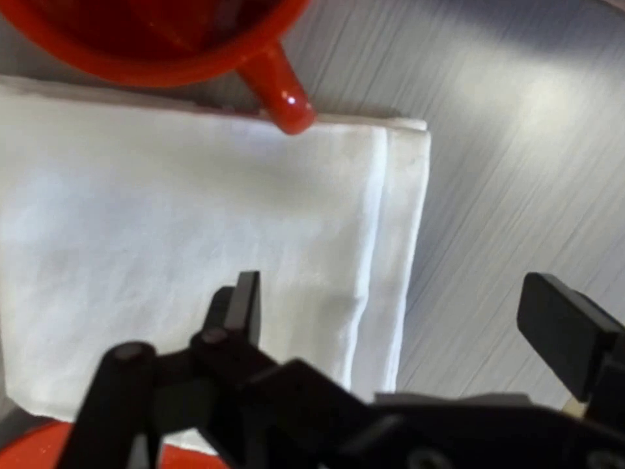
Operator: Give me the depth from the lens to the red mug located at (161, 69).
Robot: 13.0 cm
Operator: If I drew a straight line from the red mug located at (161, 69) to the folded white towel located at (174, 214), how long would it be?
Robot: 6.8 cm
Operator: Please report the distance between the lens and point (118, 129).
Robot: 17.4 cm
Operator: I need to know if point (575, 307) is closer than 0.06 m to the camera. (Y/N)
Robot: N
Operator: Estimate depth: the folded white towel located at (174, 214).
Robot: 18.5 cm
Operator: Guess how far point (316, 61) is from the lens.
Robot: 18.5 cm
